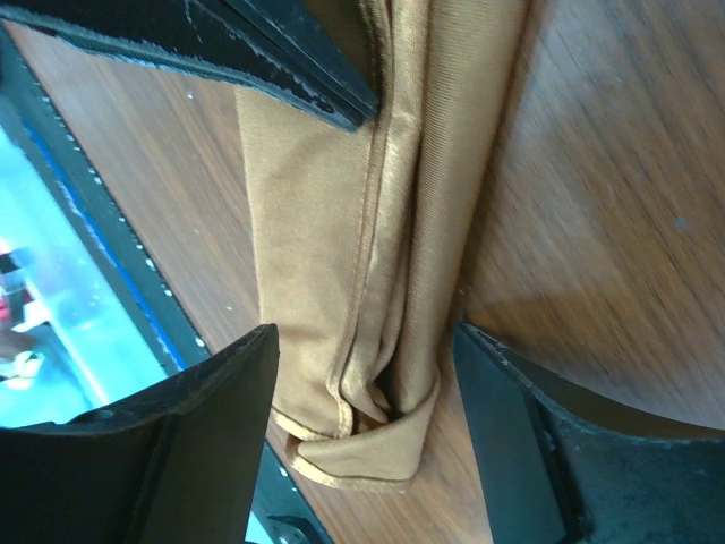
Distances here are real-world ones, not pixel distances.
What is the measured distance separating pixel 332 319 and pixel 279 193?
0.051 m

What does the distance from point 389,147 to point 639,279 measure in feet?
0.231

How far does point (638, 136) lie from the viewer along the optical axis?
9.2 centimetres

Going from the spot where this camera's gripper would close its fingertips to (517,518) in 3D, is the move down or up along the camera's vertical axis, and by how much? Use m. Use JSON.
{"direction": "down", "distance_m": 0.032}

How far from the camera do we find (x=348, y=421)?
0.180 metres

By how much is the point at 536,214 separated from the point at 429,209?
27mm

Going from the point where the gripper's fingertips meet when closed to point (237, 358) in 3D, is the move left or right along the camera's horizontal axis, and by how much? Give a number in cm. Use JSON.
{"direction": "left", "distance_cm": 3.1}

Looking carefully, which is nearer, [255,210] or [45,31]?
[45,31]

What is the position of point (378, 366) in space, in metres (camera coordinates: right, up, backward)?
(0.003, -0.031, -0.158)

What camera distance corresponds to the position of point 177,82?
194 millimetres

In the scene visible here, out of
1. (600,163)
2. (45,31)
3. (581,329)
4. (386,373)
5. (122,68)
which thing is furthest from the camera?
(122,68)

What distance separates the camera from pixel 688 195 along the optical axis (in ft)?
0.299

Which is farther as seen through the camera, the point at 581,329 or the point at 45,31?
the point at 581,329

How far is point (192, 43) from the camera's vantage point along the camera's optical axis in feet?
0.256

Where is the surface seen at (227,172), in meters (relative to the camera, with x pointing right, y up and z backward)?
(-0.065, 0.048, -0.200)

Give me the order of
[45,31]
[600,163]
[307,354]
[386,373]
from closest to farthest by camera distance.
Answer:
[45,31] → [600,163] → [386,373] → [307,354]

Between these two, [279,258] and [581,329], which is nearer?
[581,329]

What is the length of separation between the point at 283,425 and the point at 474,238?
13.5 centimetres

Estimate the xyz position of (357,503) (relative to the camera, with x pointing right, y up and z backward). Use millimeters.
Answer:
(-9, -139, -274)

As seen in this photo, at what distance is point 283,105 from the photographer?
0.461 ft

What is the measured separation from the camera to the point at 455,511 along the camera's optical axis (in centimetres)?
20.4

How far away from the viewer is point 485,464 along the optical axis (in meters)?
0.117

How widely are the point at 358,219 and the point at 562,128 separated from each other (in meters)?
0.066

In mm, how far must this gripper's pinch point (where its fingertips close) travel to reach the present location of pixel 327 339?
32

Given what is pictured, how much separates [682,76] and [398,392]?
0.402 feet

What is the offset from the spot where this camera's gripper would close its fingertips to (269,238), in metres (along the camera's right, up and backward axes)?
(-0.038, 0.033, -0.022)

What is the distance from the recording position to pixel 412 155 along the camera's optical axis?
0.119 m
